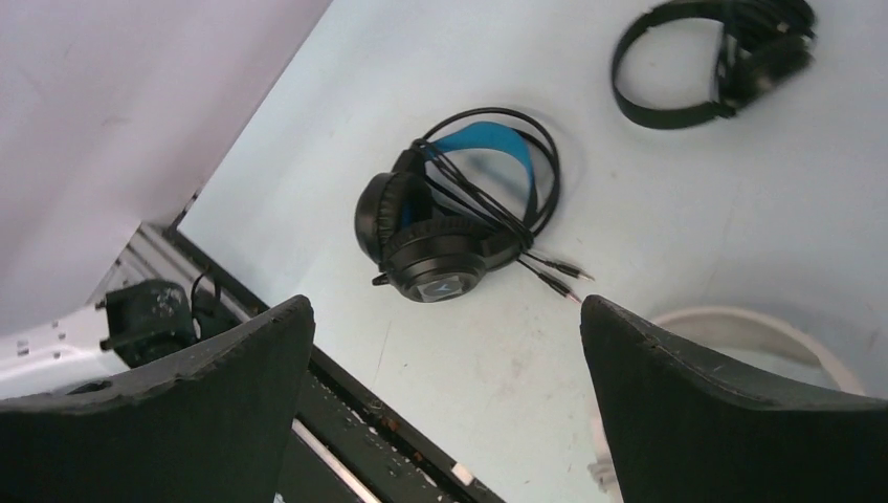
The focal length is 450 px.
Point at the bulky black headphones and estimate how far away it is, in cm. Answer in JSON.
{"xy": [442, 240], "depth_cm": 40.3}
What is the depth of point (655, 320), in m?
0.37
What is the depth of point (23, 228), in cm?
61.1
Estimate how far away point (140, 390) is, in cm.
7.6
